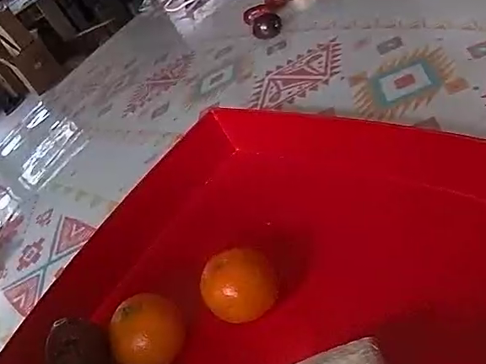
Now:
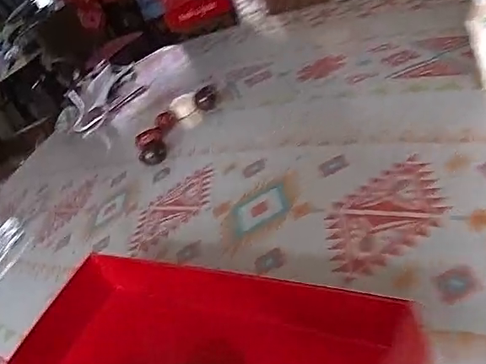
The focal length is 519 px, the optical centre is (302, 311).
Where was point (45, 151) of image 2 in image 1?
[128, 32]
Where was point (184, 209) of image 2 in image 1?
[310, 78]
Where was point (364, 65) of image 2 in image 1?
out of view
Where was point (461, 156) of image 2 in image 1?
out of view
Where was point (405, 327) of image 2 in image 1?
out of view
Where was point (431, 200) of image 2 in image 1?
out of view
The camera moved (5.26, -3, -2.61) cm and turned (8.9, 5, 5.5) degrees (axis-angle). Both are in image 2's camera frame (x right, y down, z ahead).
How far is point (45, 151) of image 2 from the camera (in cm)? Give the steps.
Match in image 1: (128, 32)
Lens distortion: too large to triangulate
Estimated depth ≈ 72.1 cm
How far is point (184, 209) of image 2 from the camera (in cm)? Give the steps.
Match in image 1: (310, 78)
Lens distortion: too large to triangulate
Estimated depth ≈ 38.5 cm
